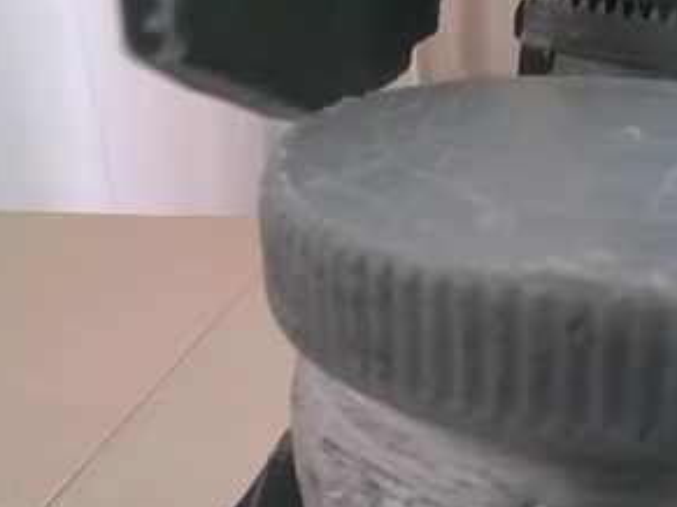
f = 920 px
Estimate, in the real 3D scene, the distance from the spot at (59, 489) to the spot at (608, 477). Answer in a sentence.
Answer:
The distance separating the spot at (59, 489) and the spot at (608, 477) is roughly 40.9 cm.
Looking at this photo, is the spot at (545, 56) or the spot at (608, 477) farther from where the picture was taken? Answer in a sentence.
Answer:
Comparing how far the spot at (545, 56) and the spot at (608, 477) are from the camera, the farther is the spot at (545, 56).
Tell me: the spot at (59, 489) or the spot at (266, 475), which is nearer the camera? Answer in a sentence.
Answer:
Looking at the spot at (59, 489) and the spot at (266, 475), the camera sits closer to the spot at (266, 475).
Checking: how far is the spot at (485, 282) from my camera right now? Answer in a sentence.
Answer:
The range from the camera to the spot at (485, 282) is 5.3 cm.
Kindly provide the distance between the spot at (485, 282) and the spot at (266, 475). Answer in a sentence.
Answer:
The vector from the spot at (485, 282) to the spot at (266, 475) has a length of 3.3 cm.
